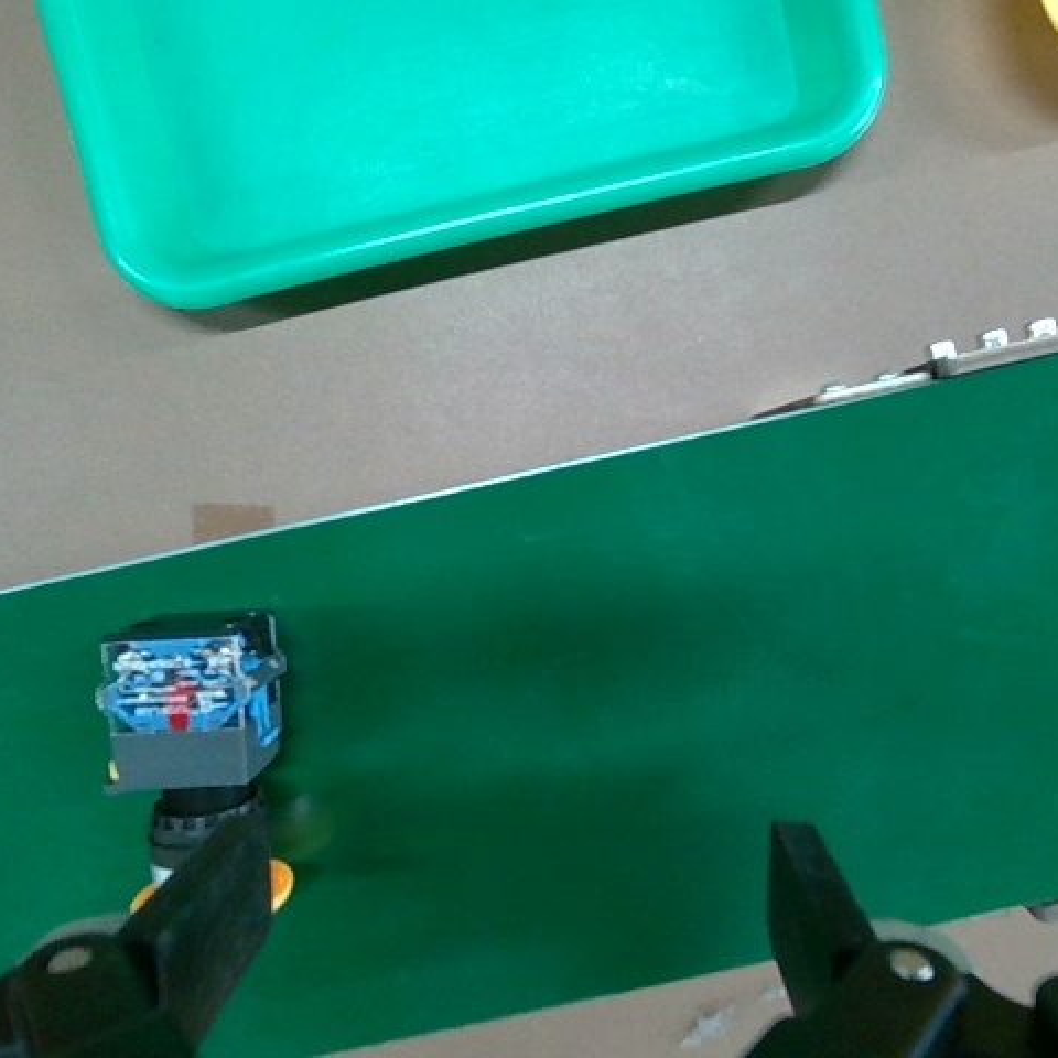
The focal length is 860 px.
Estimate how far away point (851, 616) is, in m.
0.231
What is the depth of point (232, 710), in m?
0.205
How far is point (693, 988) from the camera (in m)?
0.315
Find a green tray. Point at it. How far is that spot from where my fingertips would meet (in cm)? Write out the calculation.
Where the fingertips would meet: at (527, 843), depth ≈ 16.4 cm
Green tray: at (296, 142), depth ≈ 28.8 cm
Ahead = object depth - fingertip depth = 28.8 - 16.4 = 12.4 cm
Right of the fingertips ≈ -8.7 cm
Down from the fingertips ≈ -19.3 cm
Total distance = √(ahead² + right² + down²) = √(12.4² + (-8.7)² + (-19.3)²) = 24.5 cm
